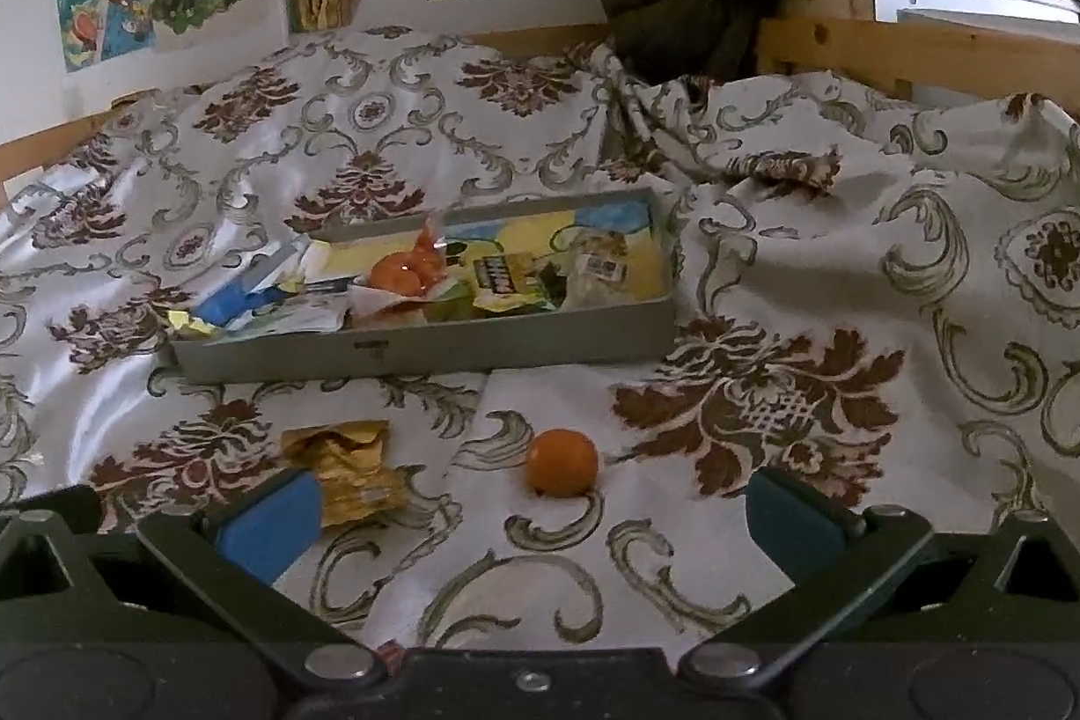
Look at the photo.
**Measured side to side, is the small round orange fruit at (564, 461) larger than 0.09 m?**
no

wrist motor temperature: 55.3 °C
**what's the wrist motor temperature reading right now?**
the wrist motor is reading 55.3 °C.

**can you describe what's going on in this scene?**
a gripper is open over a bed covered with a pale fabric with dark red and green floral swirls. a round orange fruit and a crumpled gold wrapper lie in front of it, and behind them is a shallow grey box holding colourful packets and other bits. there's wooden framing around the bed and some colourful pictures on the wall.

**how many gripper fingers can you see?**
two fingers

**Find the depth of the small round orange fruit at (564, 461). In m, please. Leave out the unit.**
0.295

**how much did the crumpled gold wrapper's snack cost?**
i can't tell what it cost from a photo.

